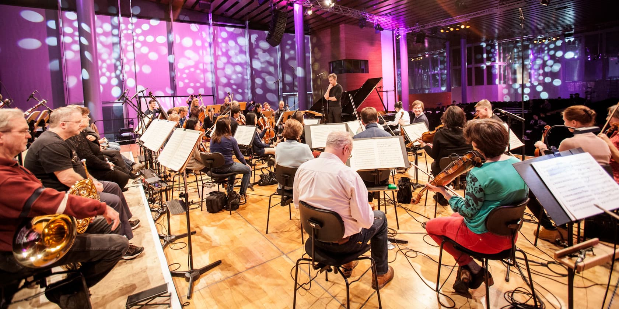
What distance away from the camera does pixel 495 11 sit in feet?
34.5

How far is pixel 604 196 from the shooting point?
69.9 inches

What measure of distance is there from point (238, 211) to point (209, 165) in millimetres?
832

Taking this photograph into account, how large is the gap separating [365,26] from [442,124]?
10.3 metres

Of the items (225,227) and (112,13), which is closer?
(225,227)

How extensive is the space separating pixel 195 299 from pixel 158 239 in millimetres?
1150

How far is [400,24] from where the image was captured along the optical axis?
13.2 meters

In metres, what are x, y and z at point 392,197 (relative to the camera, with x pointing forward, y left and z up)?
(5.07, -1.33, -0.69)

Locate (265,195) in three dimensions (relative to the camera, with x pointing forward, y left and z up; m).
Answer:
(5.43, 0.75, -0.71)

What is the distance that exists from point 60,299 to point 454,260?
3.20 m

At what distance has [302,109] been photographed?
11.6 m

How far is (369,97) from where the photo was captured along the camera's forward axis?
13.5 metres

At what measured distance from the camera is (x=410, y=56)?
60.6ft

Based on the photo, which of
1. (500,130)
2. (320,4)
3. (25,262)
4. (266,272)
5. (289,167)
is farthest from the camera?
(320,4)

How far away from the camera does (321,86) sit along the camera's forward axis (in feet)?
42.9

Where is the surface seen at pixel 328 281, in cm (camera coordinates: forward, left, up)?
(284, -17, -115)

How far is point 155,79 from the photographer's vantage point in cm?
1162

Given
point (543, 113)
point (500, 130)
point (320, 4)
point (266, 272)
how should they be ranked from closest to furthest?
point (500, 130) < point (266, 272) < point (543, 113) < point (320, 4)

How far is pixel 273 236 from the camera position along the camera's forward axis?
3801 millimetres

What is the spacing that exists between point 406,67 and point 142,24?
10738mm

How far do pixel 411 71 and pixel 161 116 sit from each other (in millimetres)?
16149

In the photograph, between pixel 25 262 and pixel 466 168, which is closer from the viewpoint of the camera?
pixel 25 262

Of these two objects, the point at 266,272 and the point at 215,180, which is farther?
the point at 215,180
